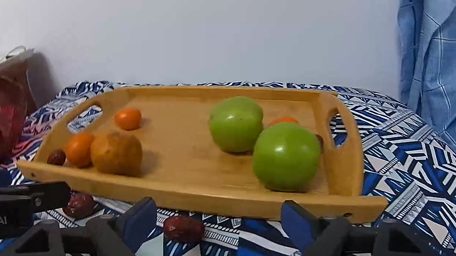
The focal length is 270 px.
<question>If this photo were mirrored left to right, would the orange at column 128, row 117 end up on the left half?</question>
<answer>No.</answer>
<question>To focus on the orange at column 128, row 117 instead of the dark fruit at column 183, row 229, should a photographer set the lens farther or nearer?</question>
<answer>Farther.</answer>
